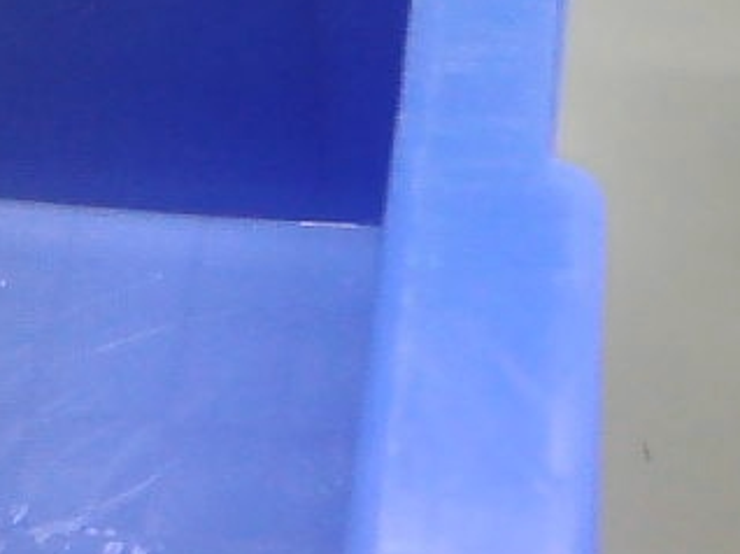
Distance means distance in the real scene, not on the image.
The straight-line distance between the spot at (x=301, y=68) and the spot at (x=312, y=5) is 1.6 cm.
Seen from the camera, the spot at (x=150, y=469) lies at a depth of 28.4 cm.
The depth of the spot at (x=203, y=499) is 28.0 cm.
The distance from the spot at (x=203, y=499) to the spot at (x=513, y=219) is 18.2 cm.
